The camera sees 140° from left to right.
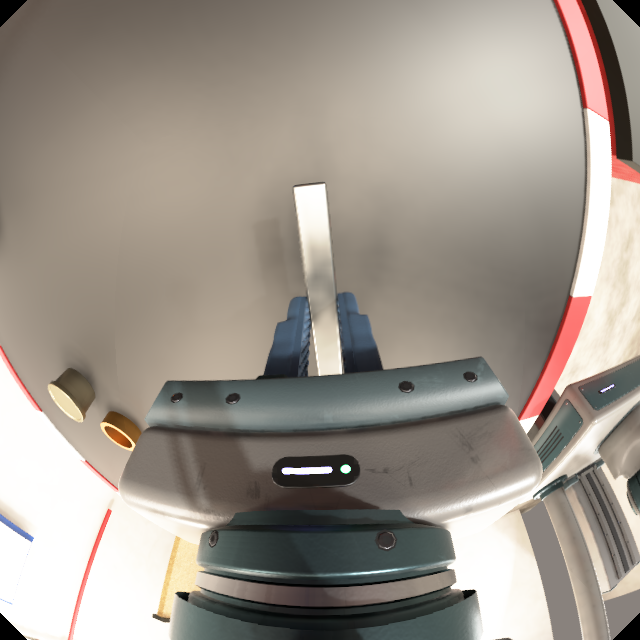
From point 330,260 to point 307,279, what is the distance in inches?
0.67

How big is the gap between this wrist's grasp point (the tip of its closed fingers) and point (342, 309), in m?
0.027

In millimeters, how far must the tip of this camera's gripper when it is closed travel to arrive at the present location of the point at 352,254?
68

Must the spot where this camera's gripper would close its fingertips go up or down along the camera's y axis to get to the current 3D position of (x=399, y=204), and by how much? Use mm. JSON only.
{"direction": "up", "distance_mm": 83}

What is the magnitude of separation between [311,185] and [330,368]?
11.8 centimetres

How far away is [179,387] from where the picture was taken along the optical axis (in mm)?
78

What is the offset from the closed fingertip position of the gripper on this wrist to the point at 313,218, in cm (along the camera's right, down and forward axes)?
(-0.6, -4.6, -3.4)

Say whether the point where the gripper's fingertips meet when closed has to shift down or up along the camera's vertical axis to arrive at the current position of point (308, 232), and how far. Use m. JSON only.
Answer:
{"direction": "up", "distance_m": 0.039}

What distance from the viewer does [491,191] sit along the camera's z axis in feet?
0.564

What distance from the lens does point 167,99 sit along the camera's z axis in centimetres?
13.5

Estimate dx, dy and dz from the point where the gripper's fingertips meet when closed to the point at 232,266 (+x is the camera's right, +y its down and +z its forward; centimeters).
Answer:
(-7.8, -3.9, 5.0)

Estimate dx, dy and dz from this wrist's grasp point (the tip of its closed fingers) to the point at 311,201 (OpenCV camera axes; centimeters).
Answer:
(-0.7, -5.4, -3.9)

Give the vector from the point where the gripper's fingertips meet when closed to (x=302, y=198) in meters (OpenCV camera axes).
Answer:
(-0.011, -0.055, -0.040)

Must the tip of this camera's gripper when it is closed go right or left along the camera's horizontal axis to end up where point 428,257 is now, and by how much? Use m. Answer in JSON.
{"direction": "right", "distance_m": 0.090}

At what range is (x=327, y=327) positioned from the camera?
0.163 m

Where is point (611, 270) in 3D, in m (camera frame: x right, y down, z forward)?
(2.051, -0.348, 0.978)

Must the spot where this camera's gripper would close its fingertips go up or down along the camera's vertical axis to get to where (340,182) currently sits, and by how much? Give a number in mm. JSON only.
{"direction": "up", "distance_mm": 96}

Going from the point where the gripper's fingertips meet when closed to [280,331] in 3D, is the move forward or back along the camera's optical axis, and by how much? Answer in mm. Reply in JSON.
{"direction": "back", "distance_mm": 38}

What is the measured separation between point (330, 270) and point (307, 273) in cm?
1.3

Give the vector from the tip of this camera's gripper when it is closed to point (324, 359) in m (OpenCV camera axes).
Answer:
(0.001, 0.034, 0.012)
